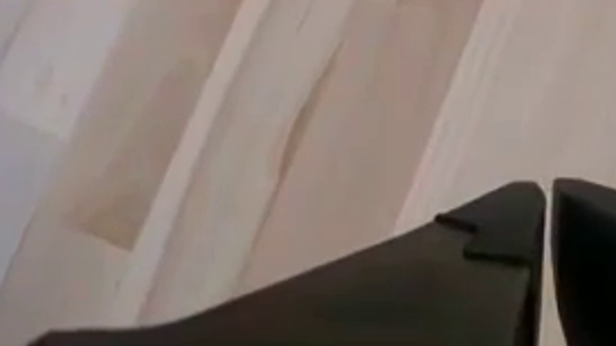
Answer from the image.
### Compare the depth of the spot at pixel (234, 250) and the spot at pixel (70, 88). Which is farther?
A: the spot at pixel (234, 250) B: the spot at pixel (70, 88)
B

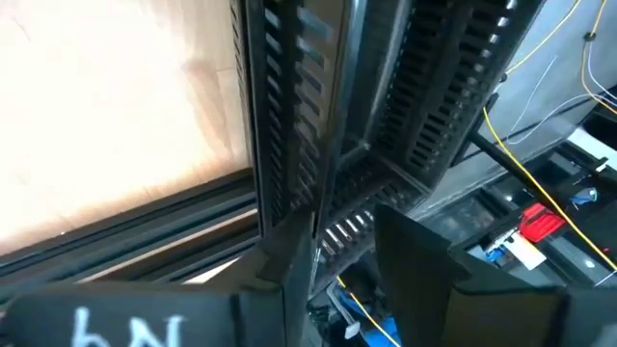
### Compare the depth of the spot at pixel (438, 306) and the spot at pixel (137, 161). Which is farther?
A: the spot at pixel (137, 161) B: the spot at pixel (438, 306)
A

